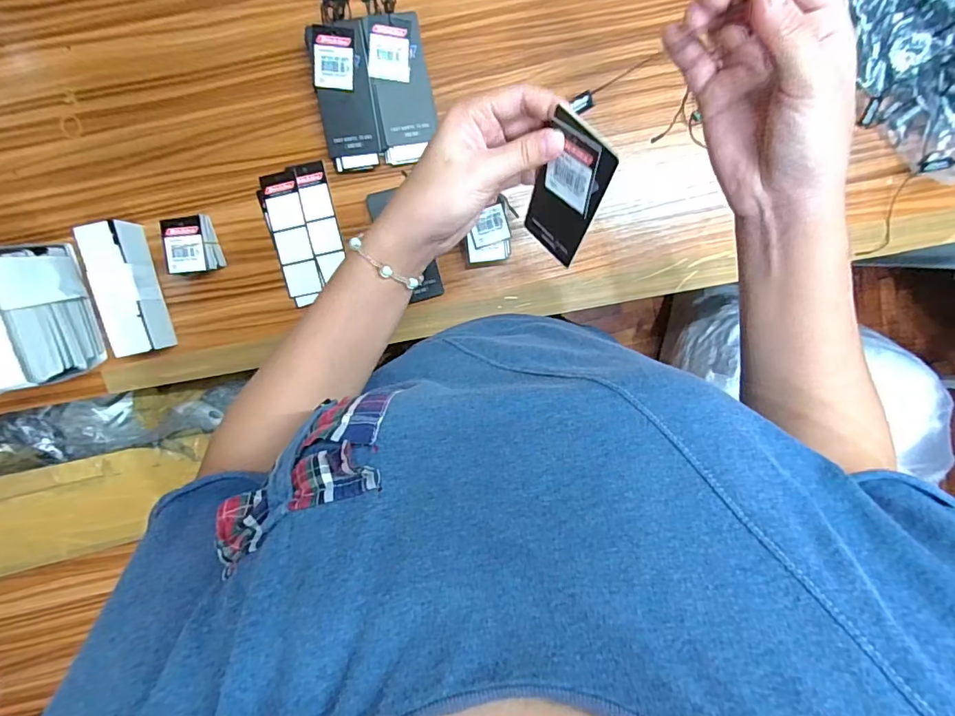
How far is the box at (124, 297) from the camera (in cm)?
46.7
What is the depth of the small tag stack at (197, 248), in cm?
46.9
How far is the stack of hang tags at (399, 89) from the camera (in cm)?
45.5
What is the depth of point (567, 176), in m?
0.311
